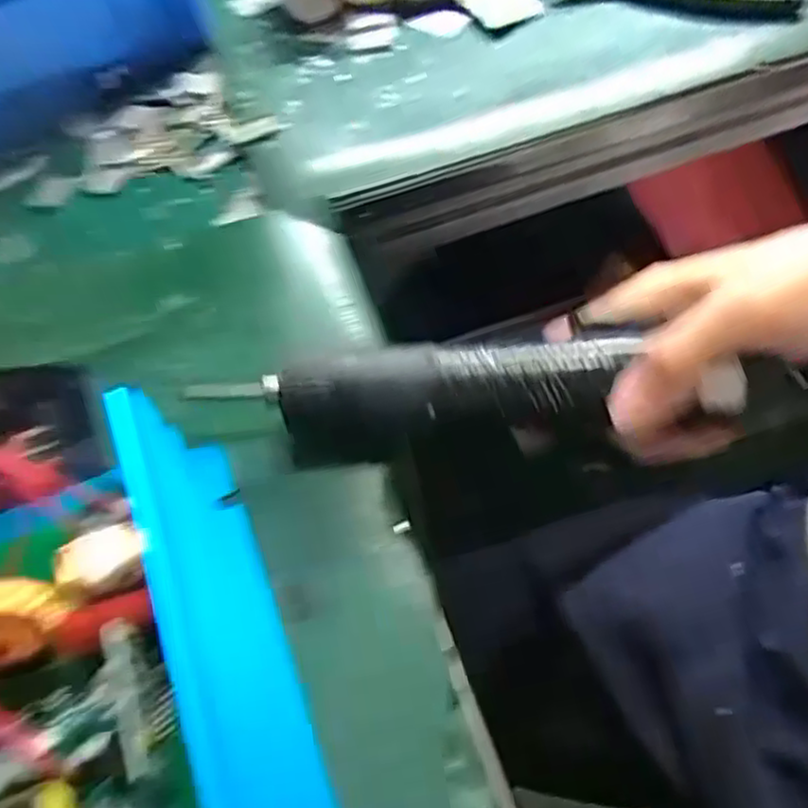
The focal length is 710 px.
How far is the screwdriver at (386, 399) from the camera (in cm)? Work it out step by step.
Edge pixels: (228, 399), (634, 334)
Actual size across the line of sight ≈ 16.5 cm
Apparent size = sqrt((634 - 228)^2 + (399 - 334)^2) = 411 px
Distance = focal length * actual size / apparent size = 710 * 16.5 / 411 = 28.5 cm
